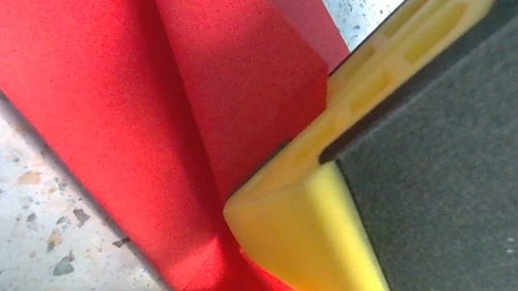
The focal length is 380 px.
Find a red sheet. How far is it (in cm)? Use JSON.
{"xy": [162, 108], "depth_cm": 8.0}
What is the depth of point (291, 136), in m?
0.075
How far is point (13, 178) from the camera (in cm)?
6.7
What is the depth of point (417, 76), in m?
0.045
